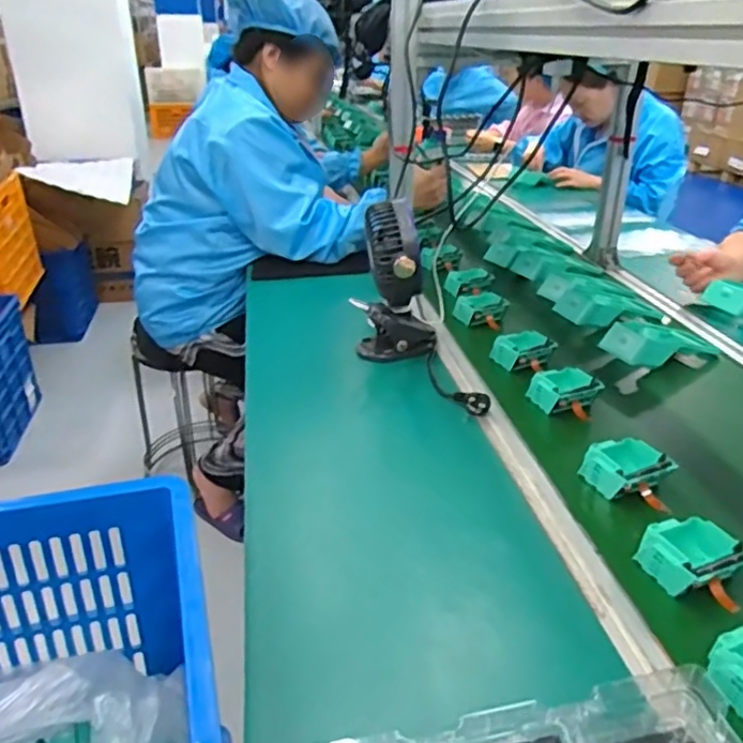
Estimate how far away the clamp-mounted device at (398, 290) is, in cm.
100.2
